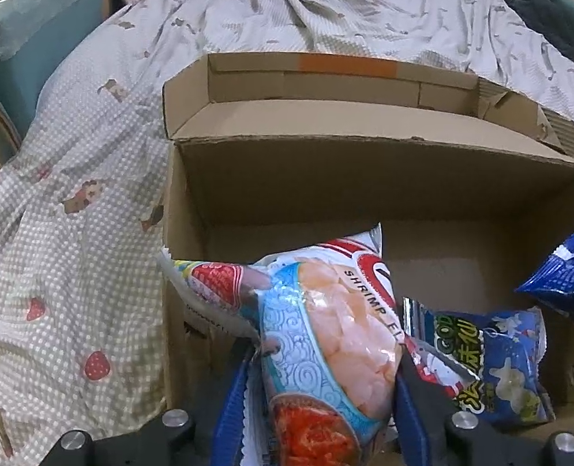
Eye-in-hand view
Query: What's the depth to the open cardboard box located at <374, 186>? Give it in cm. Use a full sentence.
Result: The open cardboard box located at <374, 186> lies at roughly 21.7cm from the camera.
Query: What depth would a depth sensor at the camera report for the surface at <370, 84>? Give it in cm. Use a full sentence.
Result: The estimated depth of the surface at <370, 84> from the camera is 32.9cm.
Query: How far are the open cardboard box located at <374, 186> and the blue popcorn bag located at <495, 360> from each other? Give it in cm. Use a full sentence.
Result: The distance from the open cardboard box located at <374, 186> to the blue popcorn bag located at <495, 360> is 14.0cm.
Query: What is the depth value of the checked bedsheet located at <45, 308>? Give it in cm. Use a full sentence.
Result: The camera's distance to the checked bedsheet located at <45, 308> comes out to 24.7cm.
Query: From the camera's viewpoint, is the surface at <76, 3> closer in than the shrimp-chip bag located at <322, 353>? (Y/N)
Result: N
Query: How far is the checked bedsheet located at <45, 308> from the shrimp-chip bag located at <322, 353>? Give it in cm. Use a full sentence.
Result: The vector from the checked bedsheet located at <45, 308> to the shrimp-chip bag located at <322, 353> has a length of 26.7cm.
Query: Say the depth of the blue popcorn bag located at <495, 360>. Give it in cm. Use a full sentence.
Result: The z-distance from the camera to the blue popcorn bag located at <495, 360> is 19.2cm.
